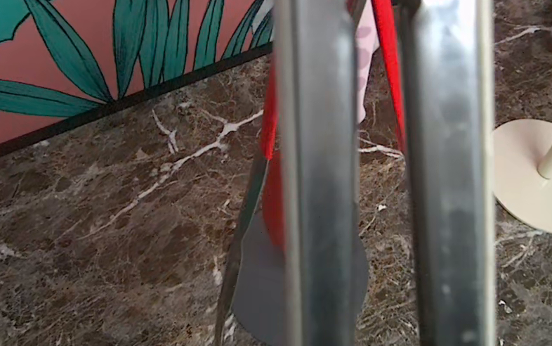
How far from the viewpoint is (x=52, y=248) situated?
20.02 inches

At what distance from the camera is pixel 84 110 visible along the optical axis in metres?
0.62

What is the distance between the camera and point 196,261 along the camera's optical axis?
0.49m

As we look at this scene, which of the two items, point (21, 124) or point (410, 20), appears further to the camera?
point (21, 124)

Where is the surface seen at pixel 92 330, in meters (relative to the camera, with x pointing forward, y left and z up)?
(0.465, 0.164, -0.130)

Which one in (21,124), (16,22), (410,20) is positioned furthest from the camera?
(21,124)

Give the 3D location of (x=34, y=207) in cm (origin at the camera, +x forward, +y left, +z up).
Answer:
(53.5, 25.5, -3.0)

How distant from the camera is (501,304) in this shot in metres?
0.45

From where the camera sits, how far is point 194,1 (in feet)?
1.88

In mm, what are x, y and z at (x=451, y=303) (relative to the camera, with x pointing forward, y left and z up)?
(64, -24, -16)

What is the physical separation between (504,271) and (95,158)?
17.93 inches

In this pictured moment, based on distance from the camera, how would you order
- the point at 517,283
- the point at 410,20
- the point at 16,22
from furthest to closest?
the point at 16,22
the point at 517,283
the point at 410,20

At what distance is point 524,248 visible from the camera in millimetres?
473

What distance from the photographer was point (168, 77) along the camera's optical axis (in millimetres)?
642

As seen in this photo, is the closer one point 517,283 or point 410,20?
point 410,20

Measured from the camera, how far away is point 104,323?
46.8cm

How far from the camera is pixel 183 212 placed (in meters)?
0.52

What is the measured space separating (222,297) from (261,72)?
281 mm

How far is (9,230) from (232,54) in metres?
0.33

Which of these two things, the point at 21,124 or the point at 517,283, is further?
the point at 21,124

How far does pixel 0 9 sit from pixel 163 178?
227 mm

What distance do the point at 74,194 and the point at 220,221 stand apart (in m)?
0.16

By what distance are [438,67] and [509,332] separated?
452mm
